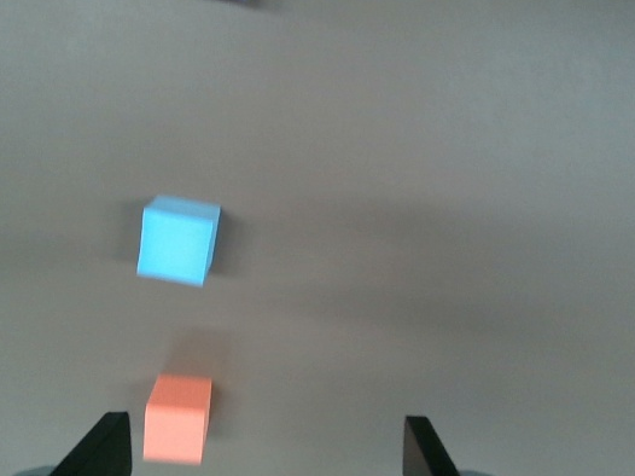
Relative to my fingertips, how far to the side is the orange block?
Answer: Left: 114 mm
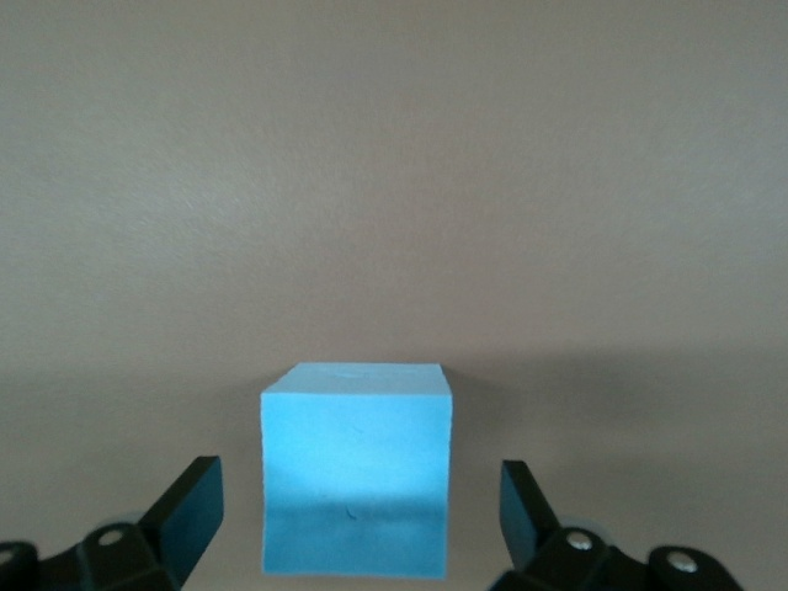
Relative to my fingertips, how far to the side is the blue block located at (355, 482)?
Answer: Left: 2 mm
